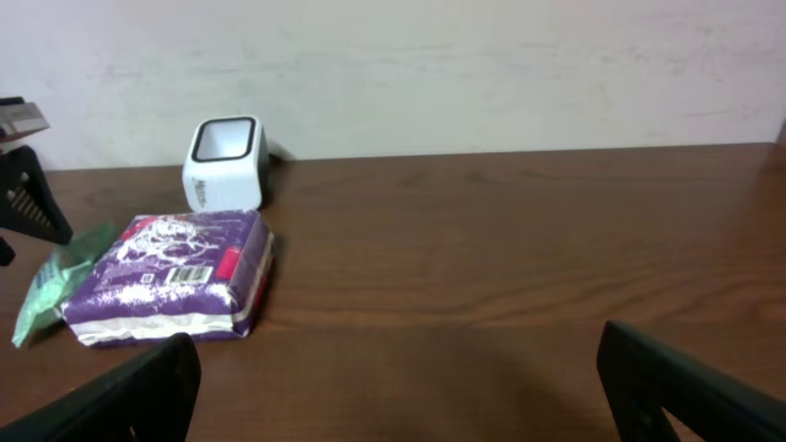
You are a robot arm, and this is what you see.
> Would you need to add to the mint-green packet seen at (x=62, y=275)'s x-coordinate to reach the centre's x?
yes
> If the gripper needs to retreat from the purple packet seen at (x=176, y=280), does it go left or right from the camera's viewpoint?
right
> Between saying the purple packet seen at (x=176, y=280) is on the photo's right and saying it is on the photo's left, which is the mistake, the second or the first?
the first
